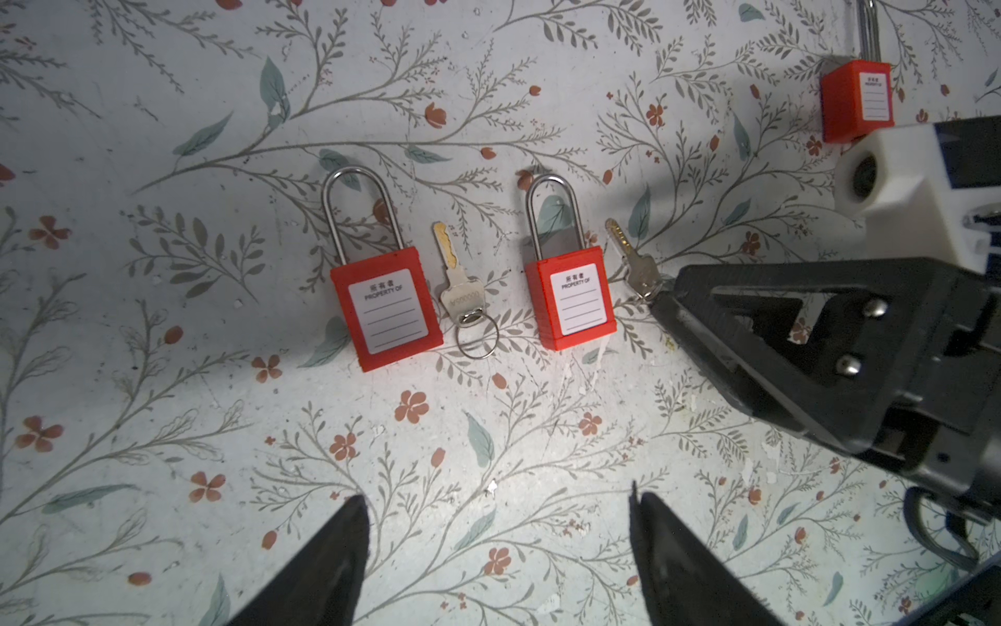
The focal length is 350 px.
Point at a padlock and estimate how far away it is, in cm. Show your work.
Pixel: (380, 285)
Endpoints: (330, 277), (415, 249)
Span in pixels = sqrt((415 - 330)^2 + (277 - 249)^2) = 89 px
Physical span: about 3.8 cm
Distance from the camera = focal length * physical span / span in pixels = 350 * 3.8 / 89 = 14.9 cm
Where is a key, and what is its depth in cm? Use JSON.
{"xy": [644, 281], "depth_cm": 21.6}
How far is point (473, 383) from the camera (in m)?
0.190
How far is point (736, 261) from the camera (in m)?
0.238
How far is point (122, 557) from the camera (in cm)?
14.9
